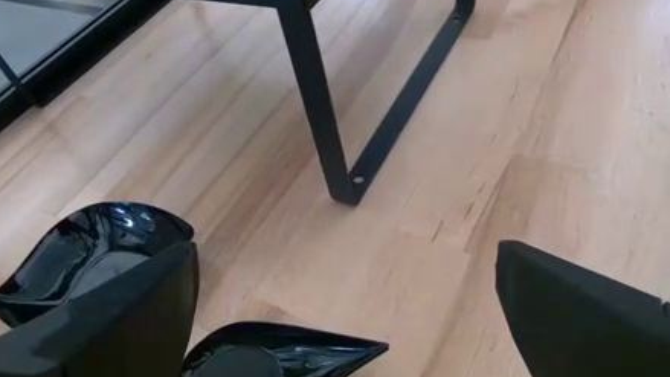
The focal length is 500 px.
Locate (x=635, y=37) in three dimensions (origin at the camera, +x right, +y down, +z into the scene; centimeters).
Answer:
(20.1, -10.2, 34.0)

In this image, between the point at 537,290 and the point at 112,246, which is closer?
the point at 537,290

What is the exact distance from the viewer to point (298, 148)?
12.78 inches

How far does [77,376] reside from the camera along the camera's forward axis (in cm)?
5.9

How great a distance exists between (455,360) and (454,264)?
0.161 feet

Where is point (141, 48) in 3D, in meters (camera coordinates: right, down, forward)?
(-0.182, -0.132, 0.450)

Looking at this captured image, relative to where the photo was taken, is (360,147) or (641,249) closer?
(641,249)

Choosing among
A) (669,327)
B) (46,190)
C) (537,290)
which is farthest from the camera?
(46,190)

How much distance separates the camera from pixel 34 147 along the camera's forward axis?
1.240 feet

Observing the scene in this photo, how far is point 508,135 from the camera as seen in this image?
301 mm

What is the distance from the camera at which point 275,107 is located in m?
0.356

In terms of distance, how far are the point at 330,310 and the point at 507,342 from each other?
82 millimetres

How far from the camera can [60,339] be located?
6.2cm

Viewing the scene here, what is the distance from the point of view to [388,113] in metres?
0.330

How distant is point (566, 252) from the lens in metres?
0.246

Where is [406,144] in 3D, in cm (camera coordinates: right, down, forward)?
(4.4, -2.8, 31.1)

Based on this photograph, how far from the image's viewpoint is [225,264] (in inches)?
10.79

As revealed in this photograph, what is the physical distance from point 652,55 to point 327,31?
23.2 centimetres

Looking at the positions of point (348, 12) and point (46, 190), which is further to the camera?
point (348, 12)

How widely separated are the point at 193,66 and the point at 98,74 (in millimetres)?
96

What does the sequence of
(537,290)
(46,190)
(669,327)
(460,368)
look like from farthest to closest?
(46,190) → (460,368) → (537,290) → (669,327)

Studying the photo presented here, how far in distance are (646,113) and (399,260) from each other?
6.75 inches

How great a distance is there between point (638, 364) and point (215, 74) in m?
0.376
